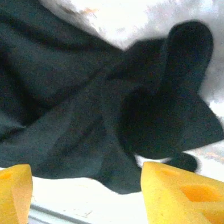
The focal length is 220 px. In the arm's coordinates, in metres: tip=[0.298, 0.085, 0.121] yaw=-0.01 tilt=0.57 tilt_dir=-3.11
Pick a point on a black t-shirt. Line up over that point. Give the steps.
Black t-shirt: at (44, 83)
Spot straight below the gripper: (154, 88)
Error right in the image ≈ -0.120 m
Error up in the image ≈ -0.028 m, ignoring height (the point only appears above the landing spot because of the viewpoint)
Image right, in the arm's axes = (cos(yaw), sin(yaw)) = (cos(-0.01), sin(-0.01)) = (1.000, -0.010)
Image up, in the arm's axes = (-sin(yaw), cos(yaw)) = (0.010, 1.000)
Move = error right × image right + error up × image up = -0.120 × (1.000, -0.010) + (-0.028) × (0.010, 1.000) = (-0.120, -0.027) m
Target = tip + move = (0.298, 0.085) + (-0.120, -0.027) = (0.178, 0.058) m
Distance to move = √((-0.120)² + (-0.027)²) = 0.123 m
Already lined up (within 0.02 m)? 0.123 ≥ 0.02, so no
